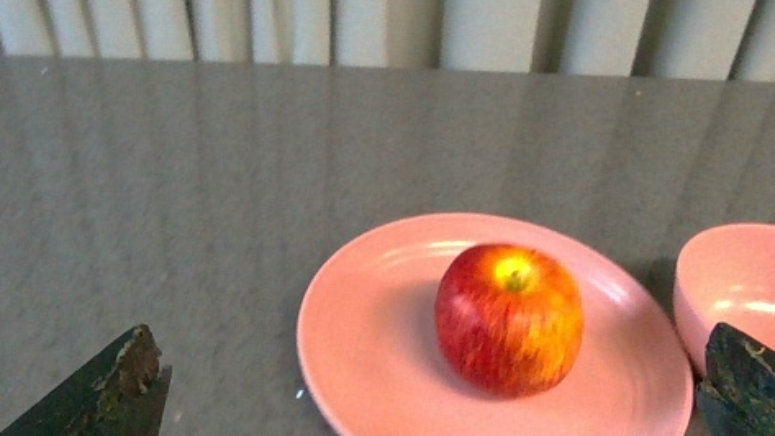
The apple at pixel <510, 318> is approximately 0.066 metres in width.
